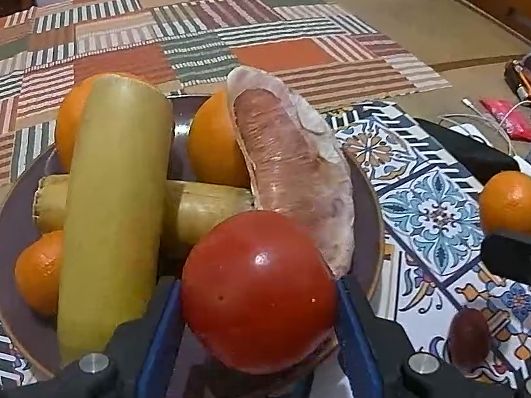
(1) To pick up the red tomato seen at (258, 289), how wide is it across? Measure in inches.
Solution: 1.7 inches
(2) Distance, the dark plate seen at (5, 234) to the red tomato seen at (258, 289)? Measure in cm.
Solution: 14.9 centimetres
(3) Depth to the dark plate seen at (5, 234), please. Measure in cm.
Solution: 17.5 centimetres
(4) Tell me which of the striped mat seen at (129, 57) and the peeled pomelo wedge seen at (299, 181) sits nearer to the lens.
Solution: the peeled pomelo wedge
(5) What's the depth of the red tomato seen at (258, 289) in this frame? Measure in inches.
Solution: 4.0 inches
